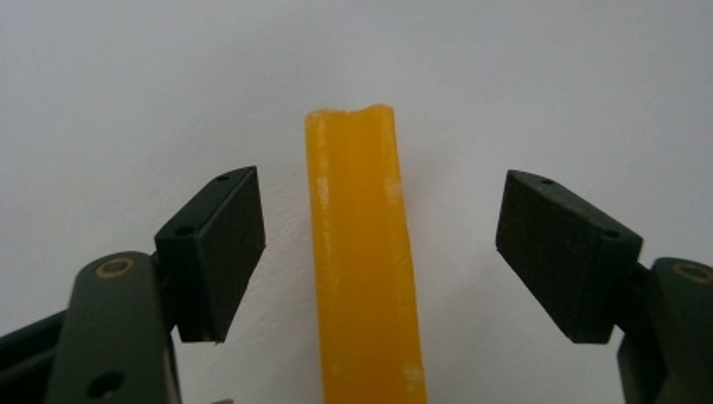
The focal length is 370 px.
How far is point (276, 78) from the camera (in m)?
0.19
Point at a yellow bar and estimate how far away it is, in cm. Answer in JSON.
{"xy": [370, 345], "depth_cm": 9.6}
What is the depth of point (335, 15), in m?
0.20
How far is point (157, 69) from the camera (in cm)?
19.0
